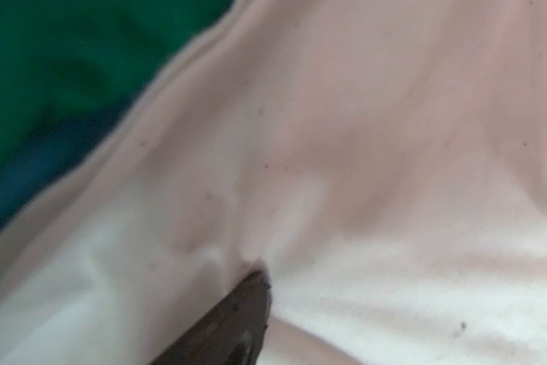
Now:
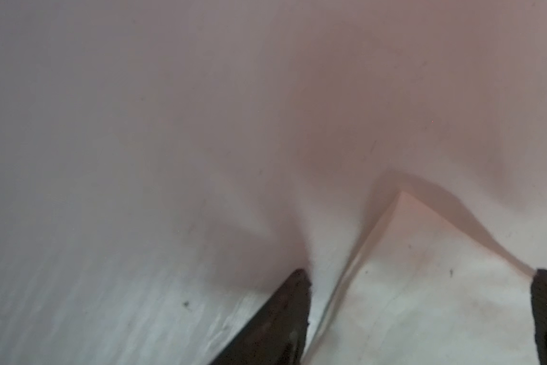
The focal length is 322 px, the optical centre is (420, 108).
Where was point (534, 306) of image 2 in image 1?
on the gripper
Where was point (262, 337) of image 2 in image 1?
on the gripper
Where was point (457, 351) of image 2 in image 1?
out of view
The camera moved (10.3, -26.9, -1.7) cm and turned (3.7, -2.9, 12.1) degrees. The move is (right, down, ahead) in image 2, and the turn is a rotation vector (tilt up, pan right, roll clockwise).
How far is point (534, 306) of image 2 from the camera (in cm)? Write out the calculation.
In image 1: it moves with the camera, so can't triangulate
Depth ≈ 9.4 cm
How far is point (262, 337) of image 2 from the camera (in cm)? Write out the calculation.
In image 1: it moves with the camera, so can't triangulate
Depth ≈ 6.9 cm
